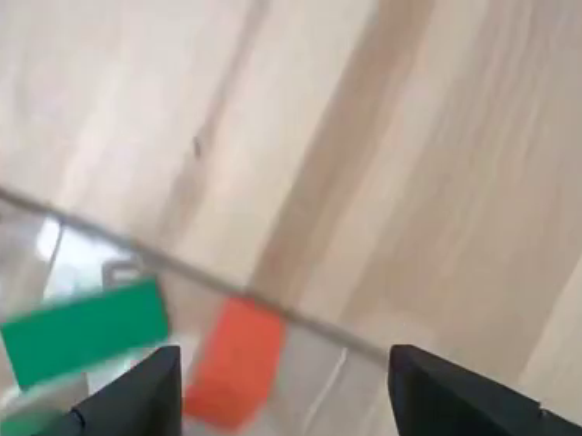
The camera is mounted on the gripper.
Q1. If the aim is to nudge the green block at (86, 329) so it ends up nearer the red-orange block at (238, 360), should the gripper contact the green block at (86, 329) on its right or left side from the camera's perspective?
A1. Left

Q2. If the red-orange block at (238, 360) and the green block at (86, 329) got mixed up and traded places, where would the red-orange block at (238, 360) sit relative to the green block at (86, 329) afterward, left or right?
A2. Left

